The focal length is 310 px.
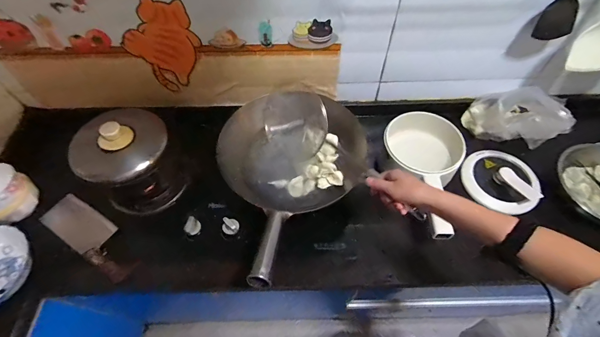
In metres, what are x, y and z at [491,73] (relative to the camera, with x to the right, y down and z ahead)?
(0.576, -0.286, 0.931)

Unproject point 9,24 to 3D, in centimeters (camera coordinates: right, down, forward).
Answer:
(-69.7, -34.6, 74.2)

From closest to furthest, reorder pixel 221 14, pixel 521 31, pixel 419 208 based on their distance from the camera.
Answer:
pixel 419 208
pixel 221 14
pixel 521 31

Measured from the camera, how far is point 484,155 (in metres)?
0.893

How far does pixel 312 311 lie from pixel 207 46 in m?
1.207

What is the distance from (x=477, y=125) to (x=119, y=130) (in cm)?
99.0

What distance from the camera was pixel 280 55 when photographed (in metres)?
0.819

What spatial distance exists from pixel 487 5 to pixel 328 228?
0.688 metres

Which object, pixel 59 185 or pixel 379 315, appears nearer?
pixel 59 185

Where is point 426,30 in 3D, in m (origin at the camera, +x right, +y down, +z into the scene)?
(0.351, -0.383, 0.856)

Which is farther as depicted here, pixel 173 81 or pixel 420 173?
pixel 173 81

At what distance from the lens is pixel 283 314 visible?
4.763 ft

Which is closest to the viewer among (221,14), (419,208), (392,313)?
(419,208)

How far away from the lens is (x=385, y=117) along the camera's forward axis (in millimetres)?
1001

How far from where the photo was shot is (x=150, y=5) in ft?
2.330

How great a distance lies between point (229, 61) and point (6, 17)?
0.521m

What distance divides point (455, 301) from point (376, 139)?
2.021 feet

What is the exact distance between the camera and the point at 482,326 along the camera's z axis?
563 millimetres

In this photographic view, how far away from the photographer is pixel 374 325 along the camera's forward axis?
138.5 cm

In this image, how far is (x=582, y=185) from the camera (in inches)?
32.71

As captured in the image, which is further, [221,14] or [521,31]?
[521,31]

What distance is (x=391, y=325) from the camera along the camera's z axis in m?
1.379

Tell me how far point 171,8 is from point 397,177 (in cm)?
63.2
